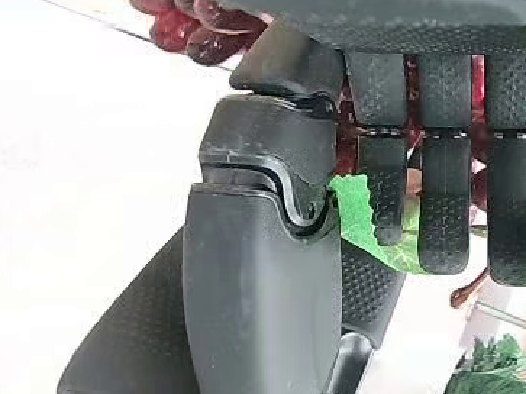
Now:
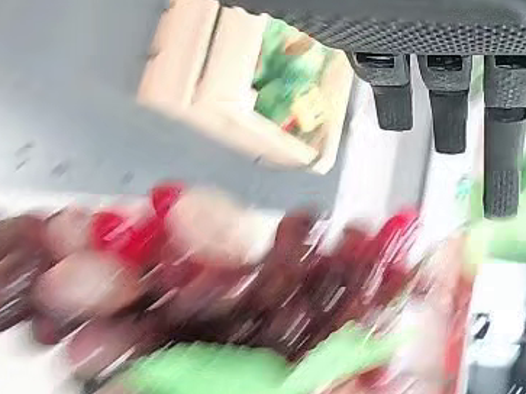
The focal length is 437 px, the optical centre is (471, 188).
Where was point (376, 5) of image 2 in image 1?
on the gripper
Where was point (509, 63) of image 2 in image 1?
on the gripper
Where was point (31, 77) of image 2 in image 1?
out of view
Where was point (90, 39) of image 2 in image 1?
out of view
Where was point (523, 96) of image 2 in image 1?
moved
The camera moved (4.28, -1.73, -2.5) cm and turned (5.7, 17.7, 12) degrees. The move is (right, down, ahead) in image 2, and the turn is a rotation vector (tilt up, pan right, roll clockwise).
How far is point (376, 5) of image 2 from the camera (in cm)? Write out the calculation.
Same point in image 1: it moves with the camera, so can't triangulate
Depth ≈ 6.2 cm
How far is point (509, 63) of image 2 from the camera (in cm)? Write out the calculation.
Same point in image 1: it moves with the camera, so can't triangulate
Depth ≈ 10.3 cm
